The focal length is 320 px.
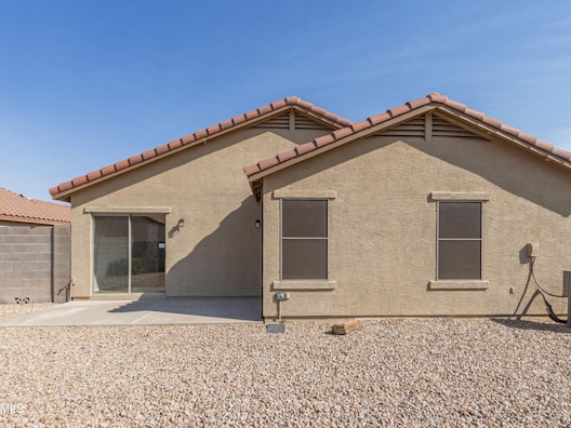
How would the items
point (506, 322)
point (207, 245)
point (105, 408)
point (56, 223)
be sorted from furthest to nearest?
point (56, 223), point (207, 245), point (506, 322), point (105, 408)

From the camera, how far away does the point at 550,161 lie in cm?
696

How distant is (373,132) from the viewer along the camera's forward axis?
23.0ft

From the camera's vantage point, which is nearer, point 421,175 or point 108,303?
point 421,175

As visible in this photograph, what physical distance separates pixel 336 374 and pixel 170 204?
7171mm

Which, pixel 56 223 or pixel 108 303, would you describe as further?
pixel 56 223

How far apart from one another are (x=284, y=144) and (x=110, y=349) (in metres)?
7.05

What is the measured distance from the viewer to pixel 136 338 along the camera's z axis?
6.15 meters

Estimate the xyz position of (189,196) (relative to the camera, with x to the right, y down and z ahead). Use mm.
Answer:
(-2867, -538, 9755)

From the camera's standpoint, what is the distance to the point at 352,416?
11.3 feet

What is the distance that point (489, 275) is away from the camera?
7061mm

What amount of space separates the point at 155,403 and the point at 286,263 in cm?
385

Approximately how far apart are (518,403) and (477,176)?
16.2ft

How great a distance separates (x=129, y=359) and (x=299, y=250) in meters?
3.72

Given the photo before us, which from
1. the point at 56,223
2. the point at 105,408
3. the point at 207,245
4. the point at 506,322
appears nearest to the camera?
the point at 105,408

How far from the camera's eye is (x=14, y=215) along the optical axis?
14.1 m

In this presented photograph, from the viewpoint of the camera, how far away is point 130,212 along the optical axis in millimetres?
9687

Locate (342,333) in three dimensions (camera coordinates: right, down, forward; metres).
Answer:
(1.12, 2.33, 6.20)

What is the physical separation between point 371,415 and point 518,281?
5655 mm

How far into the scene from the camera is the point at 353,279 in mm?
7056

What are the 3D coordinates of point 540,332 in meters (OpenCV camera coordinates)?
(5.09, 2.36, 6.17)

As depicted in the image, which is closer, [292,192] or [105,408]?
[105,408]

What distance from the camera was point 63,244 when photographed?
9.67m
